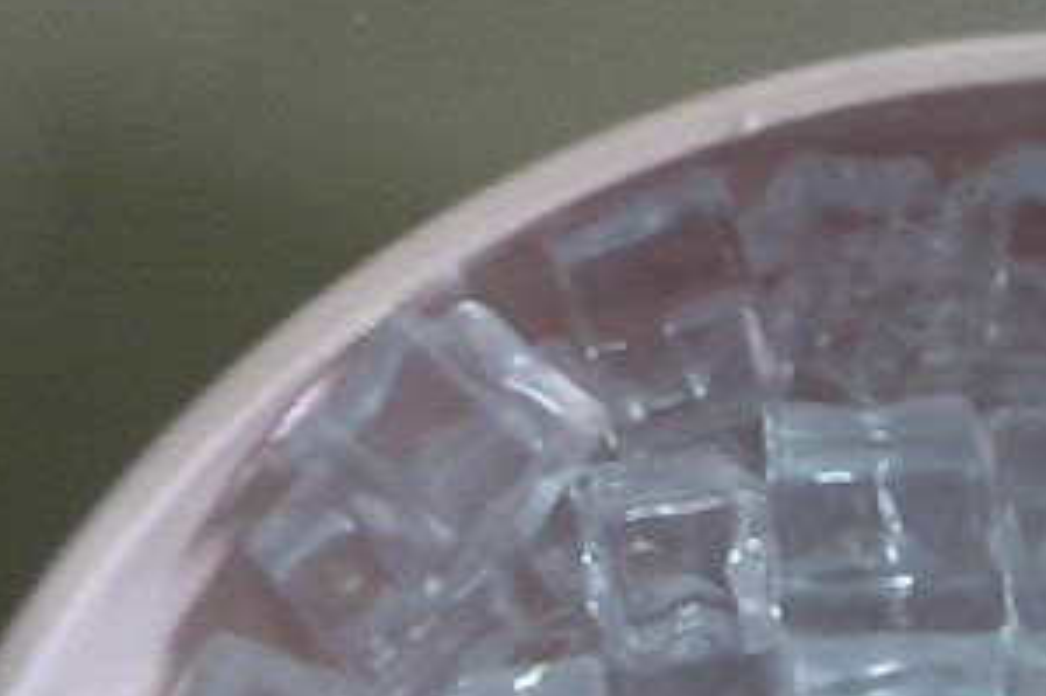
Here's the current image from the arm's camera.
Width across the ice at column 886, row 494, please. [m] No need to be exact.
0.02 m.
